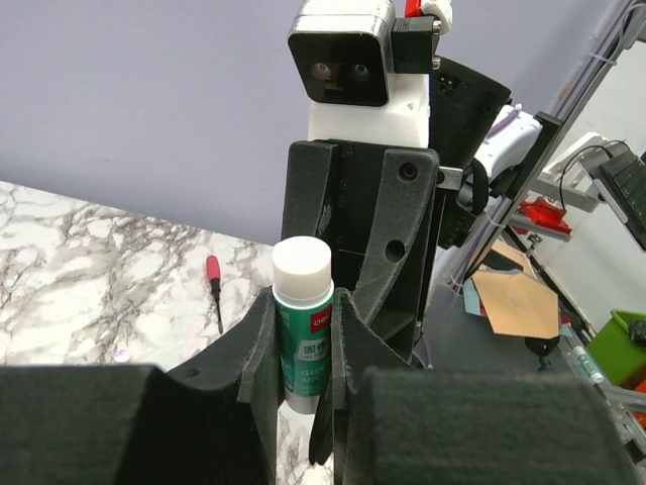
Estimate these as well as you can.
Q: Planning a pinch grasp on the white cap: how wide is it?
[a] 3.0 cm
[b] 1.7 cm
A: [b]
Q: Which has the larger depth value, the red handle or the white cap?
[a] the red handle
[b] the white cap
A: [a]
Q: Distance between the white cap at x=302, y=271 and the red handle at x=215, y=293 please
[a] 15.6 cm
[b] 24.2 cm
[c] 58.3 cm
[d] 37.6 cm
A: [c]
